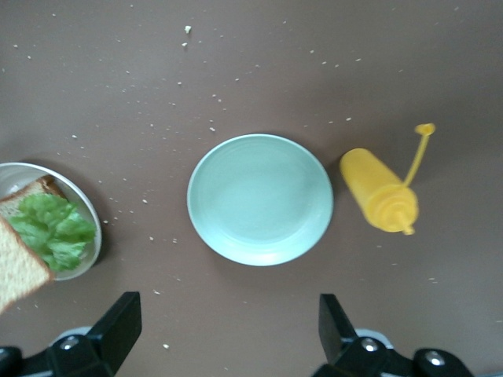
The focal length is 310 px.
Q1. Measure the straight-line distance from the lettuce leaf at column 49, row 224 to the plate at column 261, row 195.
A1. 12.0 in or so.

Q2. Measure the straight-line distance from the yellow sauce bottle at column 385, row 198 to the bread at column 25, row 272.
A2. 15.1 in or so.

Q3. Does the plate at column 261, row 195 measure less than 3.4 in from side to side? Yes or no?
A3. No

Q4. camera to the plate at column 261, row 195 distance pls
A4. 17.2 in or so.

